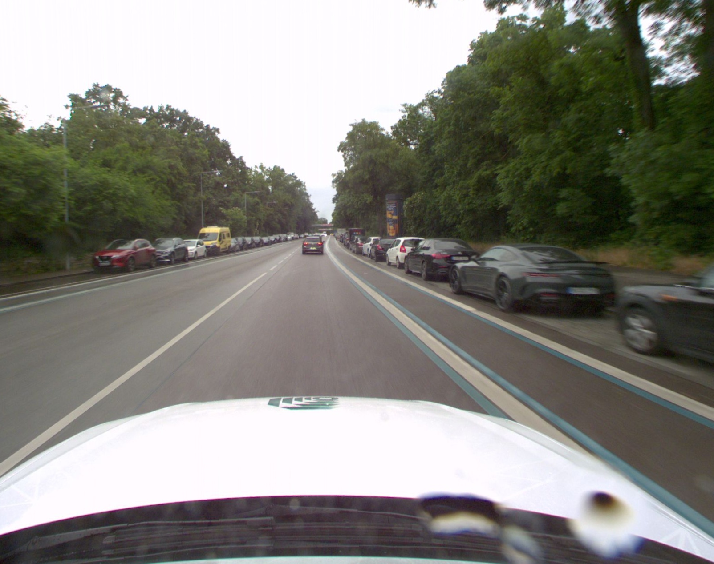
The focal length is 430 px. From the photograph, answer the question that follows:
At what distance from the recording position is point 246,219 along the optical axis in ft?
212

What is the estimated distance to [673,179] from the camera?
42.6 ft

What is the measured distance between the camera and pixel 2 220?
632 inches

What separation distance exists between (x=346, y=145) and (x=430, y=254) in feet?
102

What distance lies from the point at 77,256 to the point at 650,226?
26001mm

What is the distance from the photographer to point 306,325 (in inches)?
292

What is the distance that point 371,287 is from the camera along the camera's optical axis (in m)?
13.0

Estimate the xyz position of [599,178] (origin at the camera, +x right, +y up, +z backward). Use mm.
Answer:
(10243, 4490, -19835)

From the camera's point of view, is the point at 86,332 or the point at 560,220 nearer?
the point at 86,332

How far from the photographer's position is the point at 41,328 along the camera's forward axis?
7.04 m

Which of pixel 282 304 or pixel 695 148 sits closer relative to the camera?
pixel 282 304

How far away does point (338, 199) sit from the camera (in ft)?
229

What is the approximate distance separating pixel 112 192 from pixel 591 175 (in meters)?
22.7

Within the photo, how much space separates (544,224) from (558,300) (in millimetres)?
16377

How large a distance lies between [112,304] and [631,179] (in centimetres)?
1463

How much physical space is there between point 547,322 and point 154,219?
2751 centimetres

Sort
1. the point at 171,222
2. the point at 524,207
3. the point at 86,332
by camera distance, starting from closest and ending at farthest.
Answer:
the point at 86,332
the point at 524,207
the point at 171,222

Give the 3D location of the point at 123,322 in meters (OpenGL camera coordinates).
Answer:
(-4.31, -0.75, -7.56)

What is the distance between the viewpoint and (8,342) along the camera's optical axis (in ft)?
19.4

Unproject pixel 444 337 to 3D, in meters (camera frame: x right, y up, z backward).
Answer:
(1.25, -0.79, -6.90)

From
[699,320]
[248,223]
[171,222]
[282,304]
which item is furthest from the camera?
[248,223]

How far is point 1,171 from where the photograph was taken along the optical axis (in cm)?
1375

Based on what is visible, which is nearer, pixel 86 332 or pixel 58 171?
pixel 86 332
